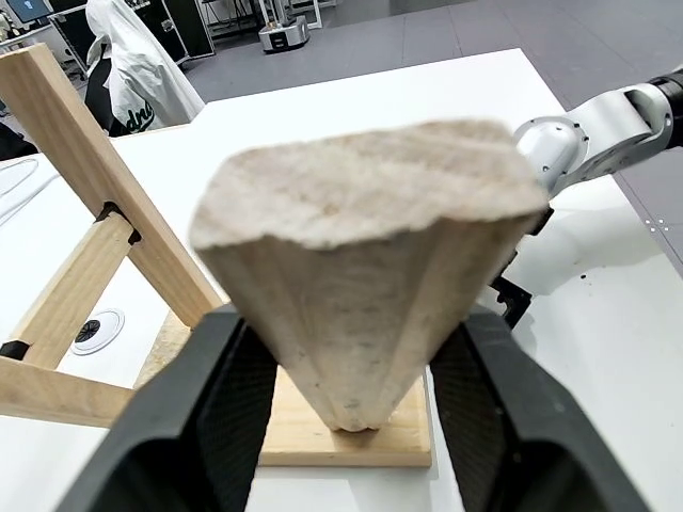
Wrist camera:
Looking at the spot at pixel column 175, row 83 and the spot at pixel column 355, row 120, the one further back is the spot at pixel column 175, row 83.
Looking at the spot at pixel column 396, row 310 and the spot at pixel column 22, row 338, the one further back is the spot at pixel column 22, row 338.
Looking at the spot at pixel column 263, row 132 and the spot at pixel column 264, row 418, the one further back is the spot at pixel column 263, row 132.
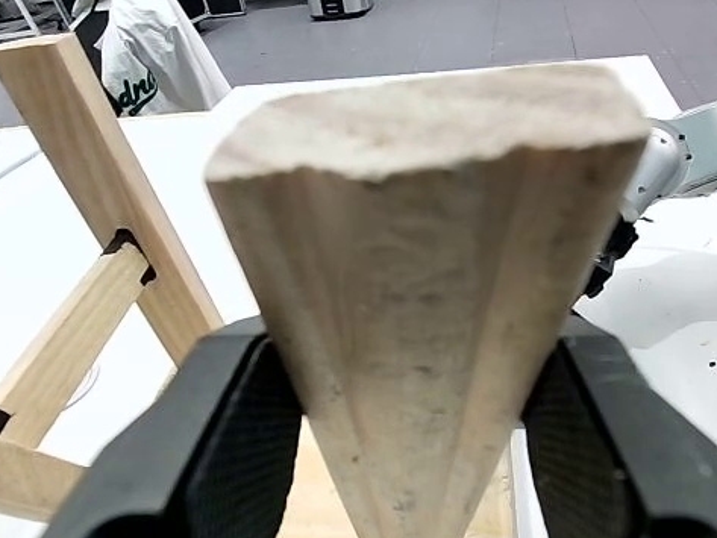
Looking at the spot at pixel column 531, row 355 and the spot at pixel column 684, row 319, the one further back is the spot at pixel column 684, row 319.
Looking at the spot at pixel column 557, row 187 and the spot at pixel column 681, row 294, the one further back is the spot at pixel column 681, row 294.
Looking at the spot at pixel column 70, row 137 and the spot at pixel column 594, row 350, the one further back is the spot at pixel column 70, row 137.
